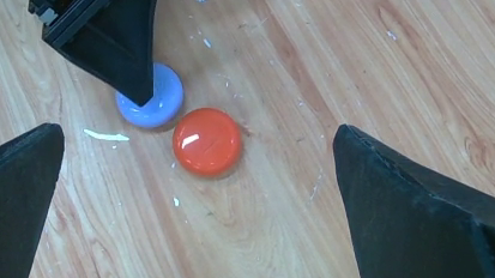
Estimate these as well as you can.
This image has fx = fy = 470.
### Ignore everything else; how wide is the orange puck? (Unit: cm) A rough figure will do. Number only.
5

### Find the depth of the orange puck. (Unit: cm) A rough figure will do. Number only.
33

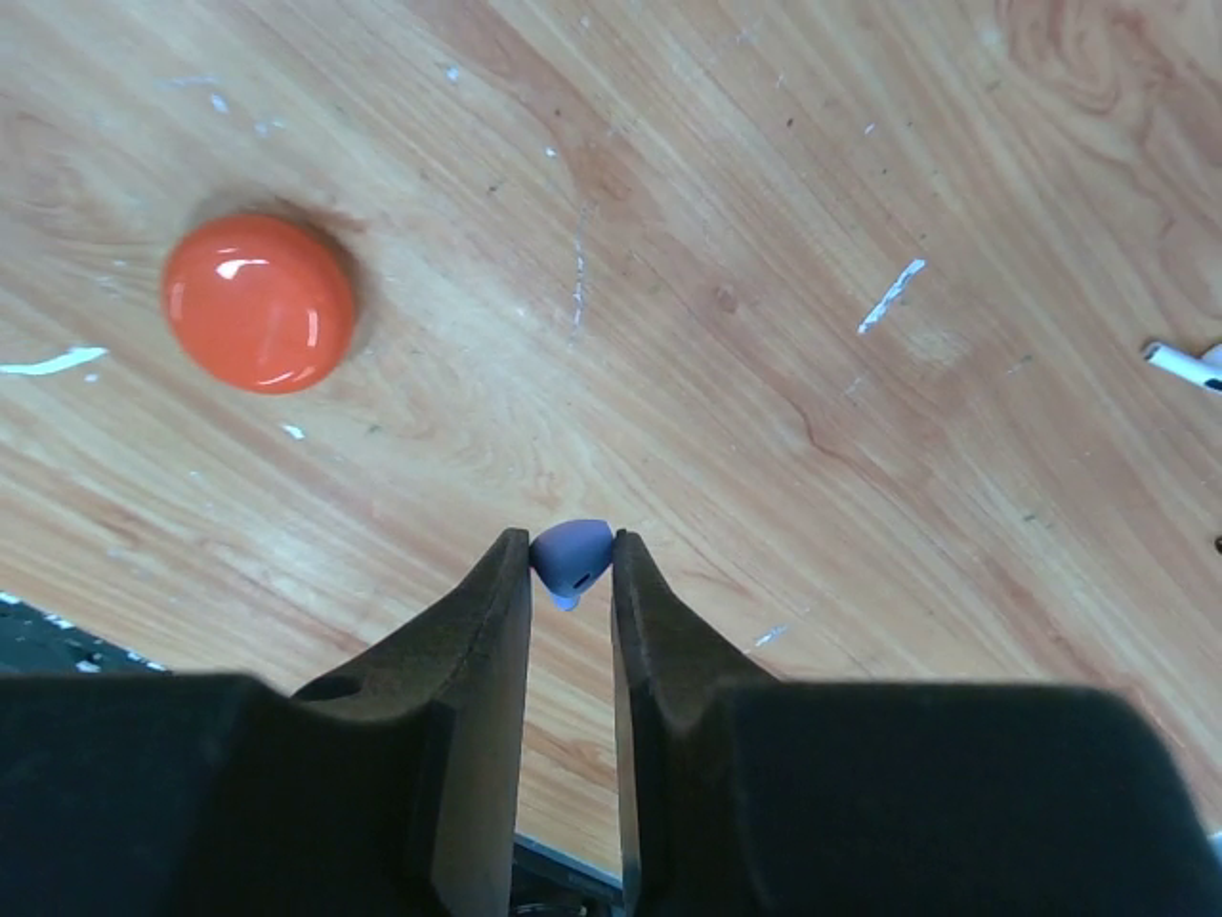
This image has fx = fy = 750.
### Find the depth of the orange puck. (Unit: cm) A rough figure will do. Number only.
19

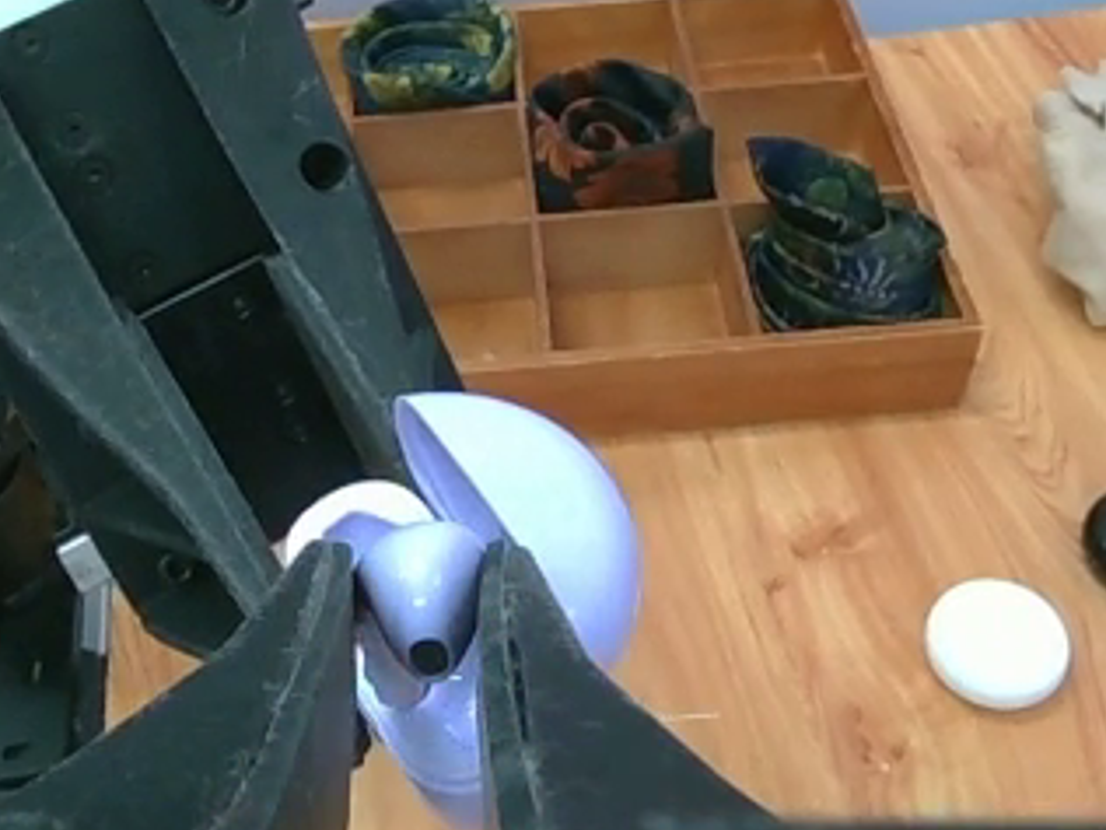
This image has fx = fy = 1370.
### Find the depth of the white puck. (Unit: cm) A rough figure will do. Number only.
48

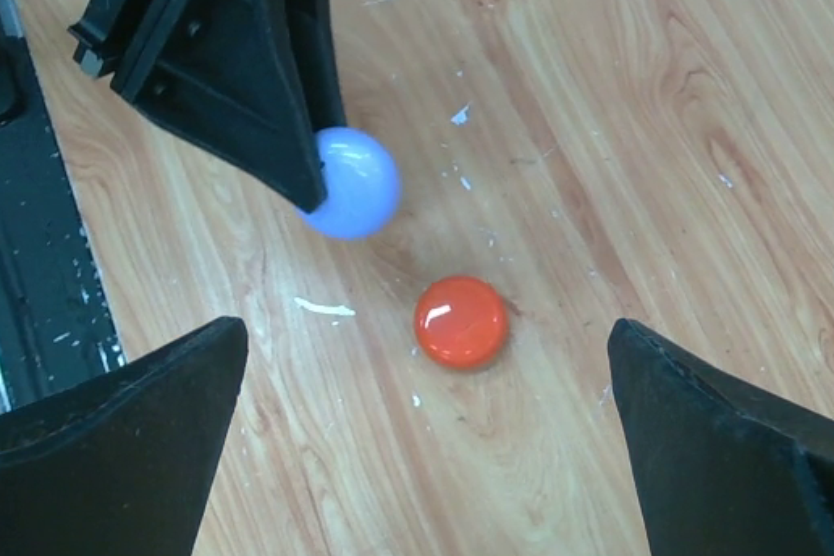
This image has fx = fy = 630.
### Find the depth of the orange puck. (Unit: cm) A rough figure will do. Number only.
33

